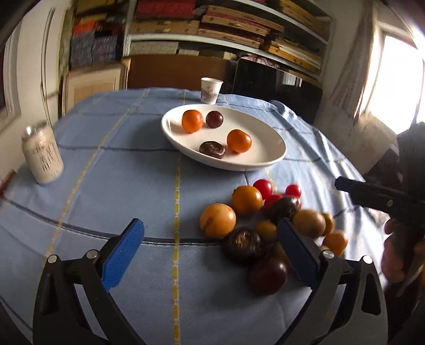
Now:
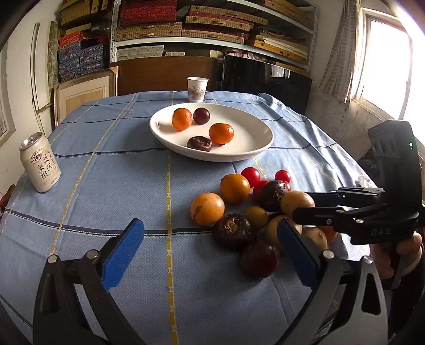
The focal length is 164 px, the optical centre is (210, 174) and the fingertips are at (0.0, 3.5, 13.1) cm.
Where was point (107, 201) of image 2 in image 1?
[111, 202]
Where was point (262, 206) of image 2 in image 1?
[273, 221]
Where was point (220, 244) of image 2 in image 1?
[229, 258]
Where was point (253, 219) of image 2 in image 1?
[263, 234]
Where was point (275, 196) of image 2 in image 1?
[288, 212]
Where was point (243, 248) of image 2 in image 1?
[252, 264]
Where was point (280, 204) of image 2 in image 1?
[293, 221]
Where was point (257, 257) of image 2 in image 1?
[265, 274]
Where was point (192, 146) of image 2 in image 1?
[204, 151]
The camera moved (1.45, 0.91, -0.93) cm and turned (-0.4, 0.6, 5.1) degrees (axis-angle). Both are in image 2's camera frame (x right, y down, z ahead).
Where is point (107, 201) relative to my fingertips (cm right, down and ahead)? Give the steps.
In image 1: (111, 202)
Lens distortion: too large to triangulate
Estimated depth ≈ 18.9 cm
Right of the camera ≈ -14.0 cm
Down from the camera ≈ 3.6 cm
From the fingertips = (right, down, depth) - fingertips = (-14.0, 3.6, 18.9) - (0.0, 3.5, 13.1) = (-14.0, 0.1, 5.8) cm
Between the fingers? no
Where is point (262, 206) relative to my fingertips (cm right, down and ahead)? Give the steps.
In image 1: (273, 221)
Lens distortion: too large to triangulate
Estimated depth ≈ 18.7 cm
Right of the camera ≈ 6.3 cm
Down from the camera ≈ 3.7 cm
From the fingertips = (right, down, depth) - fingertips = (6.3, 3.7, 18.7) - (0.0, 3.5, 13.1) = (6.3, 0.2, 5.6) cm
Between the fingers? no
